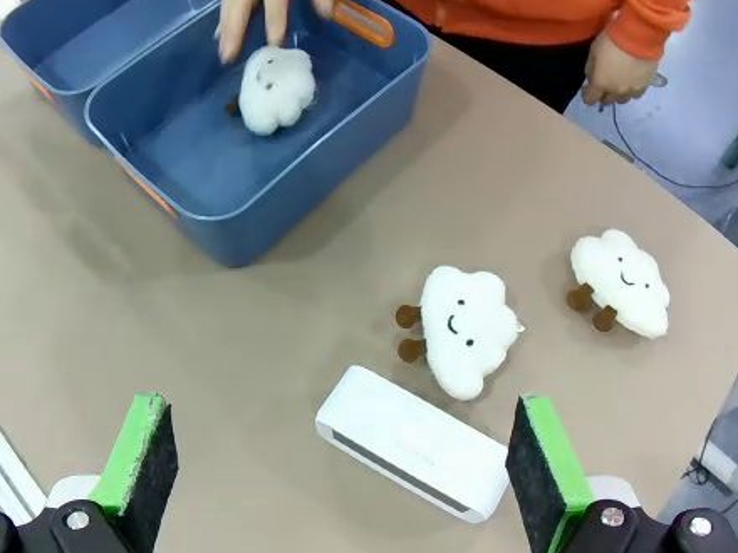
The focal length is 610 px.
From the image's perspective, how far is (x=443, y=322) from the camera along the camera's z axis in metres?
0.46

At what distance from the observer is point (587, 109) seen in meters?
1.76

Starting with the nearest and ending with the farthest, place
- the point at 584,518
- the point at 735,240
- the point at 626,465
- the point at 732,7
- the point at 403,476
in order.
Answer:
1. the point at 584,518
2. the point at 403,476
3. the point at 626,465
4. the point at 735,240
5. the point at 732,7

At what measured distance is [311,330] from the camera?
49.7 centimetres

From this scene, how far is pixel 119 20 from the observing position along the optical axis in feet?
2.14

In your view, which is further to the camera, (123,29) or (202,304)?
(123,29)

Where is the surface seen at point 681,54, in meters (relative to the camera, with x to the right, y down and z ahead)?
(1.138, -0.778, 1.898)

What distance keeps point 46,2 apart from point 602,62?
635 millimetres

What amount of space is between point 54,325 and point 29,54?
1.107 feet

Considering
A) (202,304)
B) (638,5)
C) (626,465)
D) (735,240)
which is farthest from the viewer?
(735,240)

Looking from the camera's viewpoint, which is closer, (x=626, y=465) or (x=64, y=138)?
(x=626, y=465)

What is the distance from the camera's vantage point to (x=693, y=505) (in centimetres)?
126.7

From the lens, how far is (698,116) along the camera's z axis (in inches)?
69.92

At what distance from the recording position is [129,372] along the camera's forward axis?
0.48 metres

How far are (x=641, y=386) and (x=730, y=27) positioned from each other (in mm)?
2213

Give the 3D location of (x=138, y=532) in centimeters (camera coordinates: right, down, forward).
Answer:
(-4.2, 4.8, 10.1)

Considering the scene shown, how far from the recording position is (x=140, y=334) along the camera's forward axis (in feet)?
1.61

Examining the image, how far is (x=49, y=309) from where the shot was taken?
1.638 feet

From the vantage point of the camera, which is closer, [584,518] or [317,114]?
[584,518]

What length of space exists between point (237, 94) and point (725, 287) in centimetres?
52.6

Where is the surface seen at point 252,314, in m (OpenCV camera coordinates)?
(-0.097, 0.032, 0.502)

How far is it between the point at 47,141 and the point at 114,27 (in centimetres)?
17.4

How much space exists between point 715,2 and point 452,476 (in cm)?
249.9
